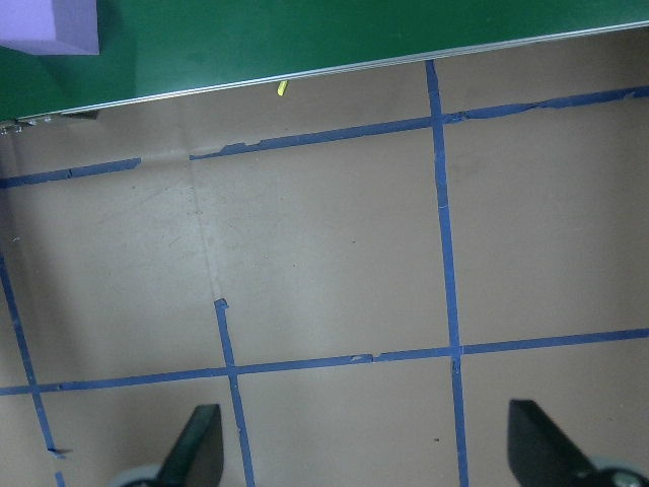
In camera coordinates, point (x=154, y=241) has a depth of 50.4 cm.
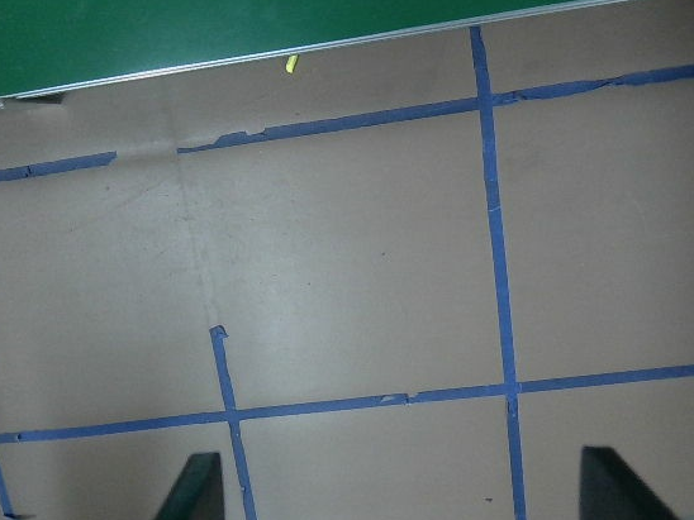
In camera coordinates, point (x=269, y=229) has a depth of 49.2 cm.
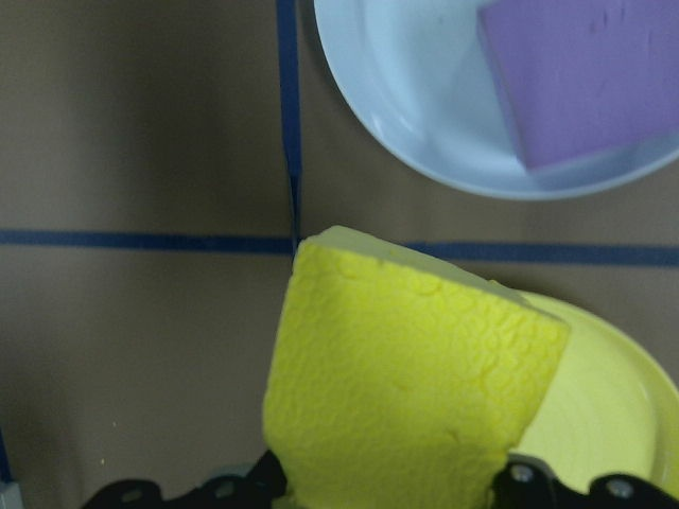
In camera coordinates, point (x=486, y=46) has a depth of 22.3 cm.
